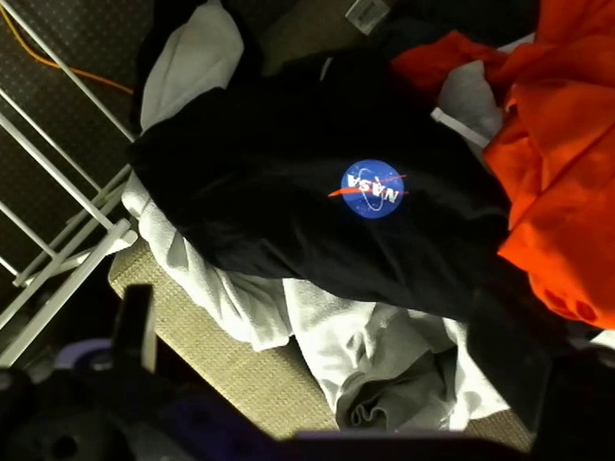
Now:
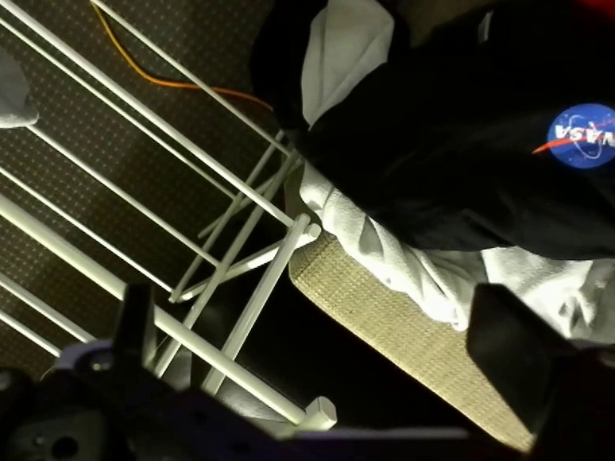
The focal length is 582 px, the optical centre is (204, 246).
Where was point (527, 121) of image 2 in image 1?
[325, 166]
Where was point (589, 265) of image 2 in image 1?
[372, 306]
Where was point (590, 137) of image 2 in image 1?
[375, 191]
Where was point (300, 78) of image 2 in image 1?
[145, 85]
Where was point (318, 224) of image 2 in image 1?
[135, 231]
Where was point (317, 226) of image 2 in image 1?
[134, 233]
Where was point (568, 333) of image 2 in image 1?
[356, 364]
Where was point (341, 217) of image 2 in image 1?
[153, 228]
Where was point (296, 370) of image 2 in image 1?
hidden
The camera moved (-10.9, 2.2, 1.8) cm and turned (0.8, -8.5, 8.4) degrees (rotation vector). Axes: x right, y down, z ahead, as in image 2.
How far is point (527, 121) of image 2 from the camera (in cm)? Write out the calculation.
Same point in image 1: (325, 166)
Lens distortion: small
Corrected for the turn = (325, 166) rotated by (-0.8, 8.5, -8.4) degrees = (405, 147)
Parallax in x = 405 - 527 = -122 px
Pixels from centre = 405 - 204 = 201 px
Depth = (focal length · move right - pixels from centre · move ahead) / parallax = (582 · (-10.9) - 201 · 1.8) / (-122) = (-6343.8 - 361.8) / (-122) = -6705.6 / (-122) = 55.0 cm
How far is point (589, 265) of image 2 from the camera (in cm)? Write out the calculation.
Same point in image 1: (372, 306)
Lens distortion: small
Corrected for the turn = (372, 306) rotated by (-0.8, 8.5, -8.4) degrees = (479, 285)
Parallax in x = 479 - 589 = -110 px
Pixels from centre = 479 - 204 = 275 px
Depth = (focal length · move right - pixels from centre · move ahead) / parallax = (582 · (-10.9) - 275 · 1.8) / (-110) = (-6343.8 - 495) / (-110) = -6838.8 / (-110) = 62.2 cm
